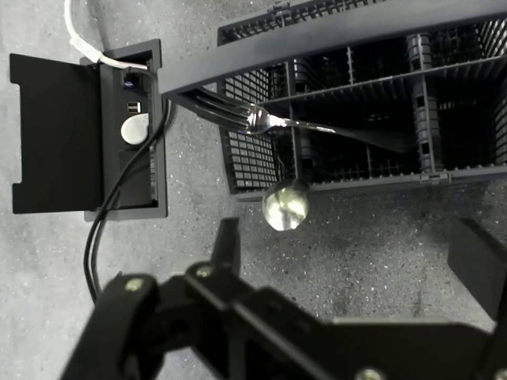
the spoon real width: 36 mm
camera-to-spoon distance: 285 mm
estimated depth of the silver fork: 311 mm
